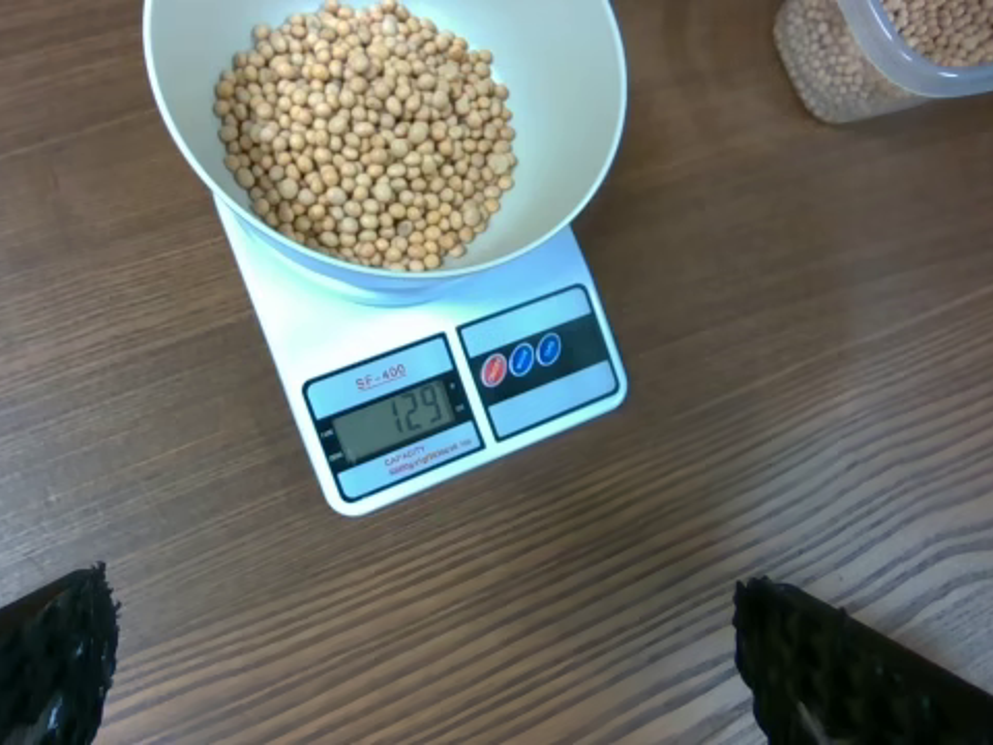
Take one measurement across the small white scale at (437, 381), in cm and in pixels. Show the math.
Real size ≈ 14.9 cm
Edges: (276, 363), (579, 252)
Size in pixels = sqrt((579 - 276)^2 + (363 - 252)^2) = 323 px
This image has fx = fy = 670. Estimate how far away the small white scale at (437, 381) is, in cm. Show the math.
Depth = focal length * real size / size in pixels = 670 * 14.9 / 323 = 30.9 cm
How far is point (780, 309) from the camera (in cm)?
36.5
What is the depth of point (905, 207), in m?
0.39
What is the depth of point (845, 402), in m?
0.36
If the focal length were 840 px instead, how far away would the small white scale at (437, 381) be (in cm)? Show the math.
Depth = focal length * real size / size in pixels = 840 * 14.9 / 323 = 38.7 cm
